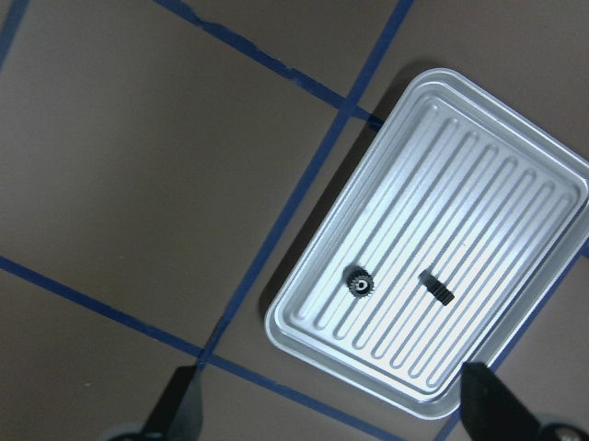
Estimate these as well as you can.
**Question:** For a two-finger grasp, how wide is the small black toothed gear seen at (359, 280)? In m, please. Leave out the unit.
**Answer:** 0.023

